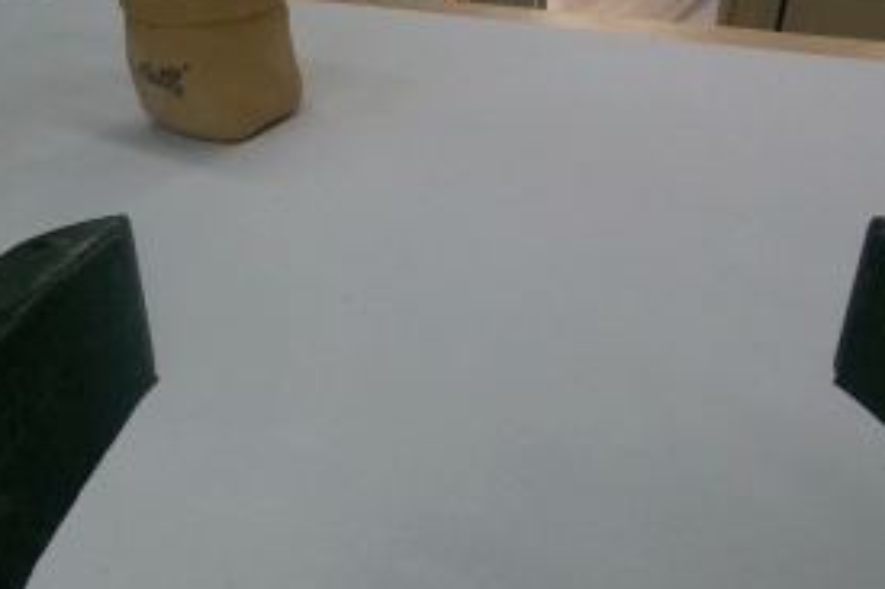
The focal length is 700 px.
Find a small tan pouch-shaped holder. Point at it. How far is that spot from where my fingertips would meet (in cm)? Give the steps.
Where the fingertips would meet: at (510, 303), depth ≈ 11.2 cm
Small tan pouch-shaped holder: at (207, 27), depth ≈ 30.7 cm
Ahead = object depth − fingertip depth = 30.7 − 11.2 = 19.5 cm
Right of the fingertips ≈ -11.8 cm
Down from the fingertips ≈ -11.0 cm
Total distance = √(ahead² + right² + down²) = √(19.5² + (-11.8)² + (-11.0)²) = 25.3 cm
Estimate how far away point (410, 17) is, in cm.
49.6
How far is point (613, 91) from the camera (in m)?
0.362
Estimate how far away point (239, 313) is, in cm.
23.1
